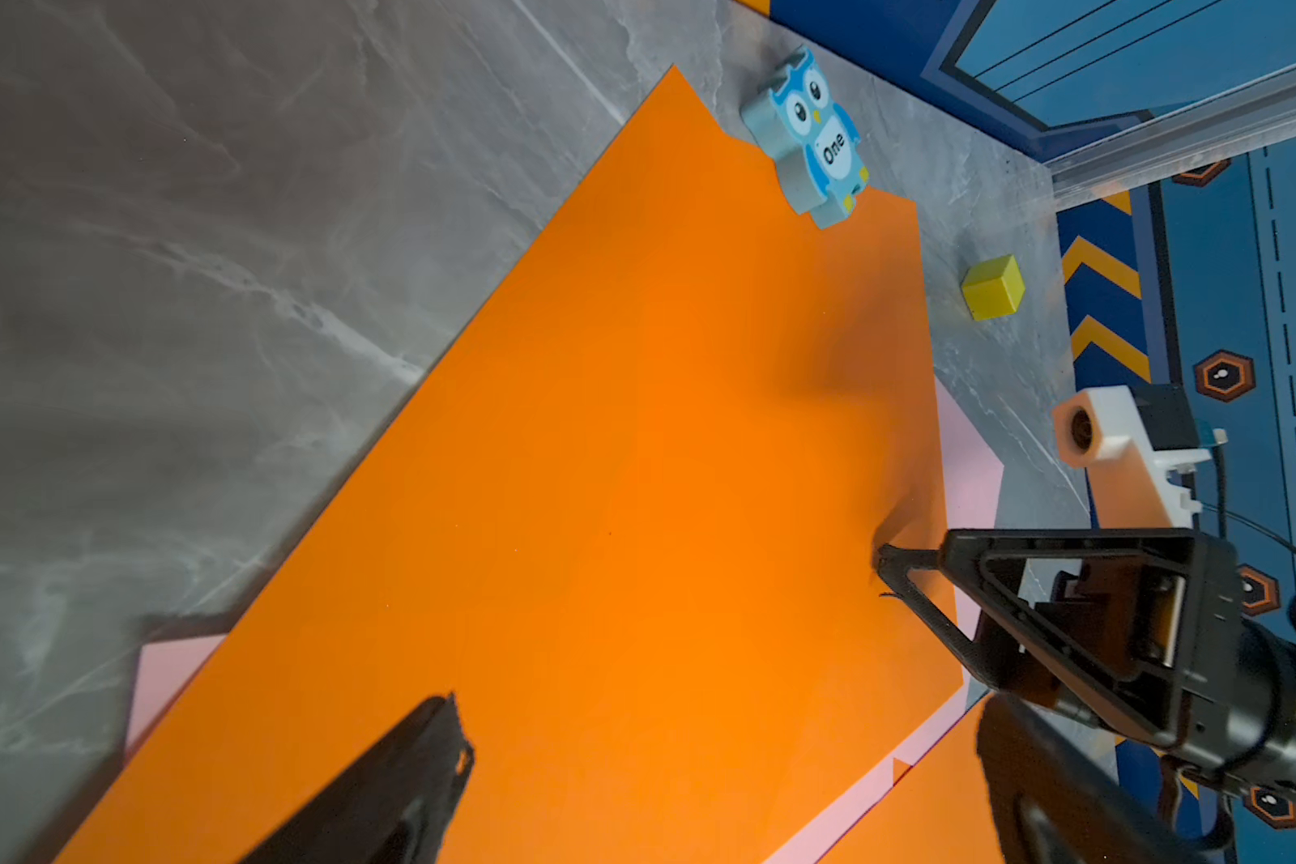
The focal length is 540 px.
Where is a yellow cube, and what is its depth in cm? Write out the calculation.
Location: (992, 285)
Endpoints: (966, 298), (1022, 279)
Span in the image = √((1022 − 966)² + (298 − 279)²) = 59 px
Physical span ≈ 4.0 cm
Distance = focal length × physical span / span in the image = 540 × 4.0 / 59 = 36.6 cm
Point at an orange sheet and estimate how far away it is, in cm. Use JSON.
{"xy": [587, 551], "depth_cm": 18.8}
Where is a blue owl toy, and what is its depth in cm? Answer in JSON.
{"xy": [803, 129], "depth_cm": 25.5}
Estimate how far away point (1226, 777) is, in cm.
21.4
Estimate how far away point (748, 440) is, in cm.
24.3
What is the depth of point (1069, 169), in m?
0.581
